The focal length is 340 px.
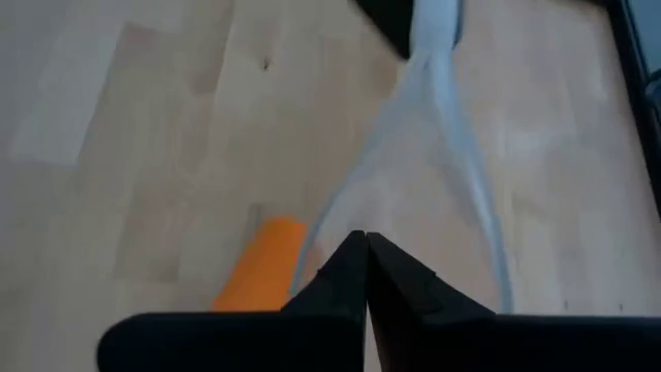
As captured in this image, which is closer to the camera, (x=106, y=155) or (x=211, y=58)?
(x=106, y=155)

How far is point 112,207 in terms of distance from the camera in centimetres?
24.4

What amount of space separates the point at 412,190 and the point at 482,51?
0.217 meters

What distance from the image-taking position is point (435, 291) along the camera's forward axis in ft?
0.217

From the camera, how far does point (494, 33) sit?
41.5 cm

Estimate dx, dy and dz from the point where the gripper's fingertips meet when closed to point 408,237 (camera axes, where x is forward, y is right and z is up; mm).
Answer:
(188, 56, -26)

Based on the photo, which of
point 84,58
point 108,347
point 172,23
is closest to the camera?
point 108,347

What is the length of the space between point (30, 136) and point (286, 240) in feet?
0.667

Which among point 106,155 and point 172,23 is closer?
point 106,155

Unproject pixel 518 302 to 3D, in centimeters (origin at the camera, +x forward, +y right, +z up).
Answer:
(30.9, 17.2, -10.7)

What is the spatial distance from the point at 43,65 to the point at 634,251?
59.6 centimetres

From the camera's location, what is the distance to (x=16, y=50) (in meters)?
0.260

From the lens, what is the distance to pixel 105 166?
9.90 inches

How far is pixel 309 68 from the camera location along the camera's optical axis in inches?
12.86

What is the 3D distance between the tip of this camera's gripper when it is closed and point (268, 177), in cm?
18.7

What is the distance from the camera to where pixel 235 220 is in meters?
0.265

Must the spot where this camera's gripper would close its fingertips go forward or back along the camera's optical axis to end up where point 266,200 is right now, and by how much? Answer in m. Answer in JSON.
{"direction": "forward", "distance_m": 0.167}

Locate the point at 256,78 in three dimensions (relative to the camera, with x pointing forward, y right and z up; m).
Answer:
(0.308, -0.071, 0.101)

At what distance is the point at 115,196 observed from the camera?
24.7 cm

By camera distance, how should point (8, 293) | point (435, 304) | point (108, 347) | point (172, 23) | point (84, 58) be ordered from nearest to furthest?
point (108, 347) < point (435, 304) < point (8, 293) < point (84, 58) < point (172, 23)

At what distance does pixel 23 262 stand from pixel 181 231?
9.8 centimetres

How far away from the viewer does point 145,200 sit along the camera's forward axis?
251mm

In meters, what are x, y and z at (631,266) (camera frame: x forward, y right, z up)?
(0.359, 0.323, -0.085)

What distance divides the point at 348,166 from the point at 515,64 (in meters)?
0.269

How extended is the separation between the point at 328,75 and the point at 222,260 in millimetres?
199

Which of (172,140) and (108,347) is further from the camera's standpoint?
(172,140)

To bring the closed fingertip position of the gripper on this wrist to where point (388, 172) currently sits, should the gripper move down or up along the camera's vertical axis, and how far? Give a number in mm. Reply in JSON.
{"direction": "up", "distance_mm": 32}
